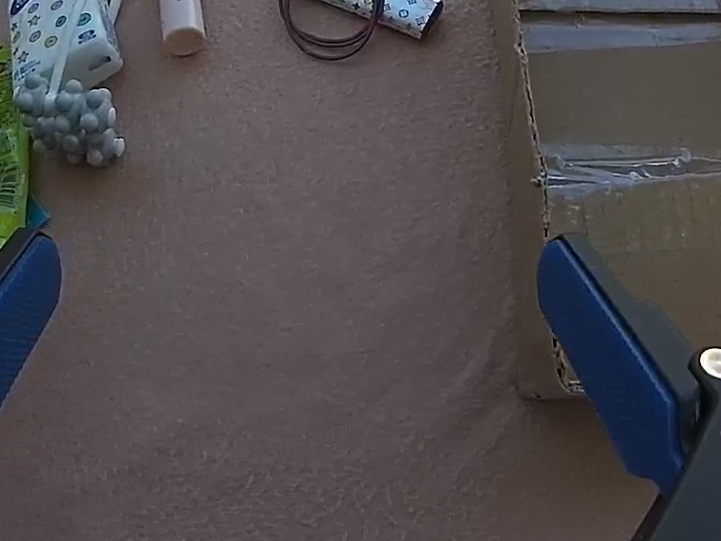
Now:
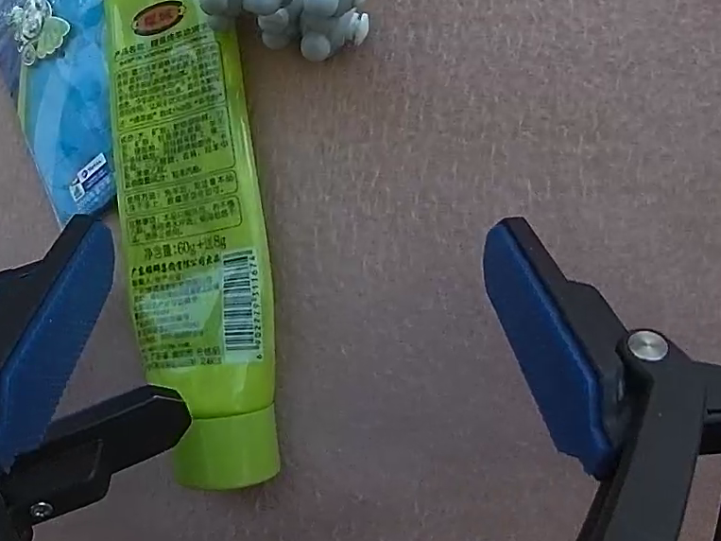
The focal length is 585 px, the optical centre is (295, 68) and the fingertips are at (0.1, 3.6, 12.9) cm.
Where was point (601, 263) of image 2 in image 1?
[291, 244]
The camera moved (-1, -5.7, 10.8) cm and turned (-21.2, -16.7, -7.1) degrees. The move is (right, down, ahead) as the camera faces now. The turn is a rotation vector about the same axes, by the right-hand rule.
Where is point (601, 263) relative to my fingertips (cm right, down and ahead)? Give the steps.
Same point in image 1: (291, 244)
Lens distortion: too large to triangulate
Depth by eye ~ 11.7 cm
Right of the camera ~ 7.1 cm
Down from the camera ~ 4.5 cm
From the fingertips = (right, down, depth) - fingertips = (7.1, 4.5, 11.7) - (0.1, 3.6, 12.9) = (7.0, 0.9, -1.2) cm
If I closed now, would that point be between the fingertips? no
